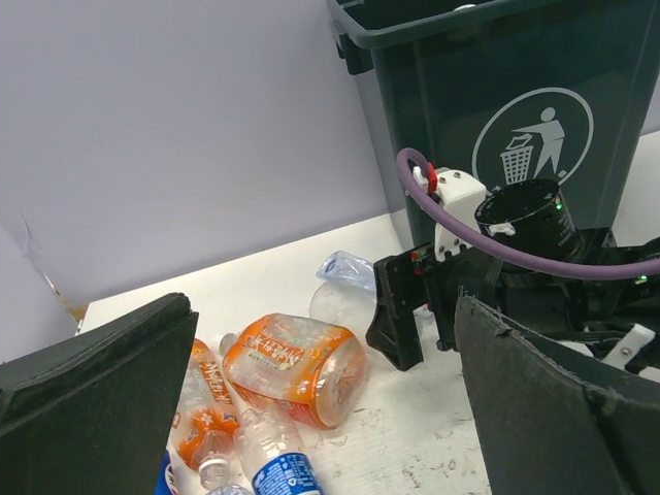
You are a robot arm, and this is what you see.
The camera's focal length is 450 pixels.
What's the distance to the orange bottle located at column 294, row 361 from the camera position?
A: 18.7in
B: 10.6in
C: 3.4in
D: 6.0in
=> A
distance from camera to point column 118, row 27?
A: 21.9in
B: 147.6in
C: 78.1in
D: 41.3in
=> A
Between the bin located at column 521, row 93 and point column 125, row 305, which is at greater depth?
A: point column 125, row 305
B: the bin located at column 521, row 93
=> A
